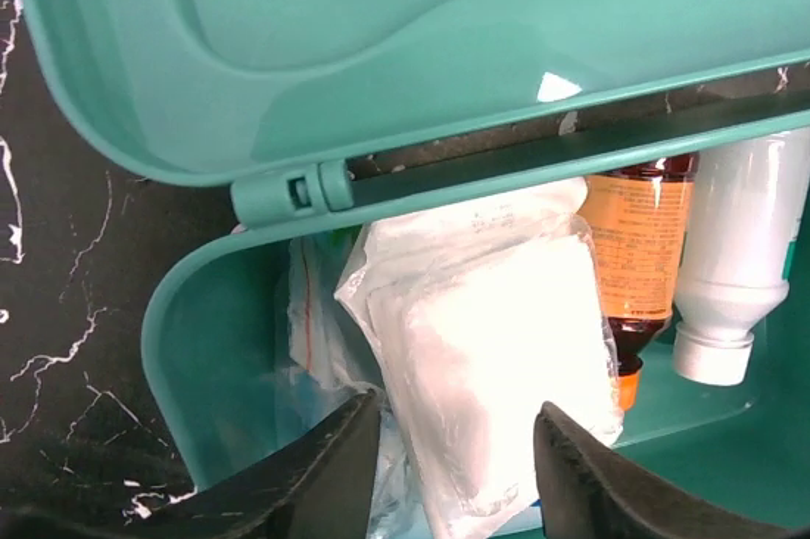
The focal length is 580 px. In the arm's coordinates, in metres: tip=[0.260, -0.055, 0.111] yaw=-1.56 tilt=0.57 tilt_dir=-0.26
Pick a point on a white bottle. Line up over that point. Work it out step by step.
White bottle: pixel (751, 187)
Where the gripper would land: (449, 398)
Gap right in the picture ≈ 0.111 m
Gap up in the picture ≈ 0.052 m
Picture right, in the arm's axes = (cos(yaw), sin(yaw)) = (cos(-1.56), sin(-1.56)) = (0.011, -1.000)
Picture up, in the arm's axes = (-sin(yaw), cos(yaw)) = (1.000, 0.011)
Move = gap right · picture right + gap up · picture up = 0.111 · (0.011, -1.000) + 0.052 · (1.000, 0.011) = (0.053, -0.110) m
Target = tip + move = (0.260, -0.055) + (0.053, -0.110) = (0.313, -0.165) m
Length of the move = √(0.053² + (-0.110)²) = 0.122 m
Lined up before moving (within 0.02 m)? 0.122 ≥ 0.02, so no
